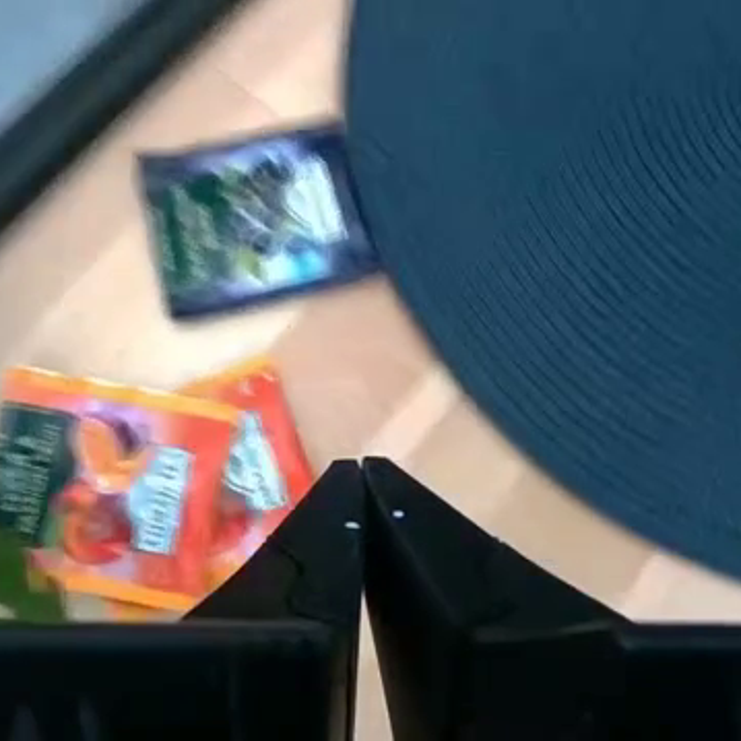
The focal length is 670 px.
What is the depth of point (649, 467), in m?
0.218
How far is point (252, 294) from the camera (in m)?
0.230
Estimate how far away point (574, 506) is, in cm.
21.6
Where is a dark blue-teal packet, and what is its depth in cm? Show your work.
Location: (250, 213)
Edges: (152, 240), (355, 202)
Size in pixels = √((355 - 152)² + (240 - 202)²) = 207 px
Physical size ≈ 7.3 cm
Distance = focal length · physical size / size in pixels = 670 · 7.3 / 207 = 23.6 cm
